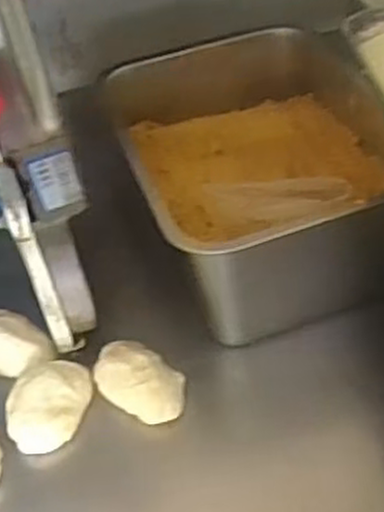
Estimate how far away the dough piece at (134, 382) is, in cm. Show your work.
Endpoints: (98, 356), (183, 409)
True span ≈ 9.0 cm
Apparent span = sqrt((183 - 98)^2 + (409 - 356)^2) = 100 px
Focal length ≈ 740 px
Depth = focal length * true span / apparent span = 740 * 9.0 / 100 = 66.6 cm
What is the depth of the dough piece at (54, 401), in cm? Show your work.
Endpoints: (49, 361), (49, 453)
True span ≈ 8.1 cm
Apparent span = 453 - 361 = 92 px
Depth = focal length * true span / apparent span = 740 * 8.1 / 92 = 65.2 cm
